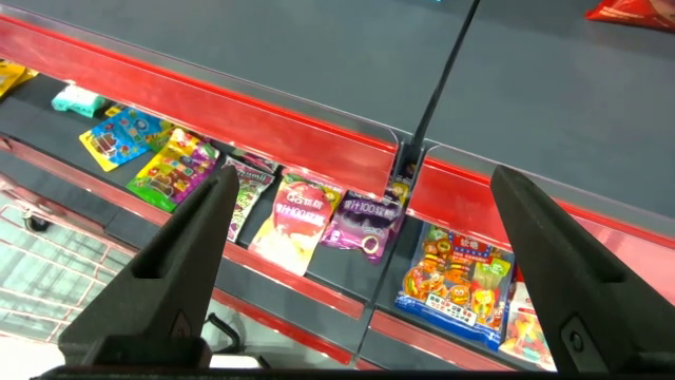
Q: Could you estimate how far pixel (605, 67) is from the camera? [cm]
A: 22.8
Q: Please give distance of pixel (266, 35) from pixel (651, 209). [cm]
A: 26.2
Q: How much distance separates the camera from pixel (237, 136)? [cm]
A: 24.7
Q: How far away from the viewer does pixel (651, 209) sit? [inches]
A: 6.6
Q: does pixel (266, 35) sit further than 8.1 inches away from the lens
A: Yes
